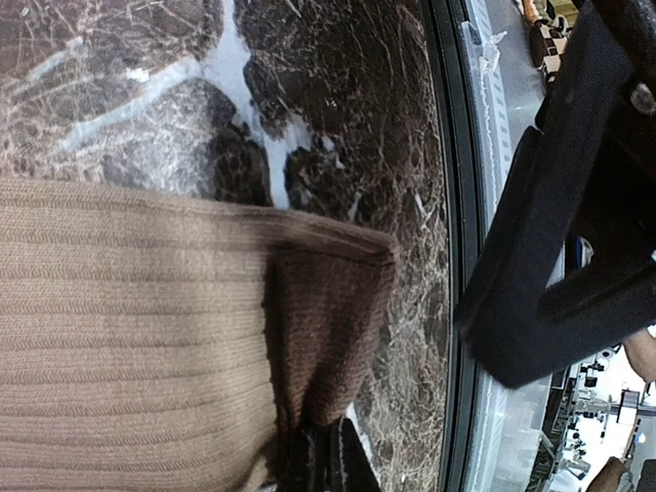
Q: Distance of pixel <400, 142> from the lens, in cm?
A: Approximately 13.0 cm.
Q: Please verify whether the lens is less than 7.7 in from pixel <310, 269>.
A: Yep
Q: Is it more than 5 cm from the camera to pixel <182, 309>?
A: Yep
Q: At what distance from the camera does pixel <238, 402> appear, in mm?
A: Looks like 81 mm.
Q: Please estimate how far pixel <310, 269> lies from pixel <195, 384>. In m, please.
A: Straight line: 0.041 m.
